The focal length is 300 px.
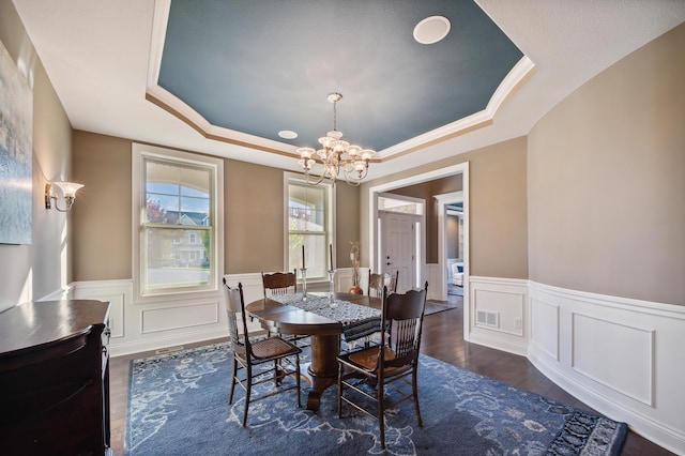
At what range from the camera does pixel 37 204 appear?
218cm

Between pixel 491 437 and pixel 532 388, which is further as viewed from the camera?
pixel 532 388

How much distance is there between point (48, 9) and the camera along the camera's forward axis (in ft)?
5.60

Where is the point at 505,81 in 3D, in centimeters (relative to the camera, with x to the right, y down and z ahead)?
(147, -132, 273)

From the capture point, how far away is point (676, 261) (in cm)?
189

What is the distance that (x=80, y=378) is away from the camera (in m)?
1.09

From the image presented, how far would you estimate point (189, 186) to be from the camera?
4.22 meters

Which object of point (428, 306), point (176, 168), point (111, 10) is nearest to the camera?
point (111, 10)

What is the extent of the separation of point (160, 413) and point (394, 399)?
184cm

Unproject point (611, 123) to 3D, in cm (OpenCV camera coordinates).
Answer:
(206, -80, 232)

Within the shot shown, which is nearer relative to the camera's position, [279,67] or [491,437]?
[491,437]

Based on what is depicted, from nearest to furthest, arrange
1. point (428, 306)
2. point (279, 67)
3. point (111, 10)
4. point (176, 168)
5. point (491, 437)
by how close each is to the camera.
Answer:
point (111, 10)
point (491, 437)
point (279, 67)
point (176, 168)
point (428, 306)

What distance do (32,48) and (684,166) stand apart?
4.20m

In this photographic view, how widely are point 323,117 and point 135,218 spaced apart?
8.60 ft

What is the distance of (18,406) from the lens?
0.90 metres

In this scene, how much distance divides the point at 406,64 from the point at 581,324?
2.63 meters

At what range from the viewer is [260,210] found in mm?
4750

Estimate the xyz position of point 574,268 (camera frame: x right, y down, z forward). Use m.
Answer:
(2.05, 0.35, 2.68)

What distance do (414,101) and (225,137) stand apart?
239 centimetres

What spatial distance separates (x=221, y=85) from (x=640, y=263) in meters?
3.62

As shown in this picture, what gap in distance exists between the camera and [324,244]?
5.58m

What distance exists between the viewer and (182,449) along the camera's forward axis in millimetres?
1929

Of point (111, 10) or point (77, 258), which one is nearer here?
point (111, 10)
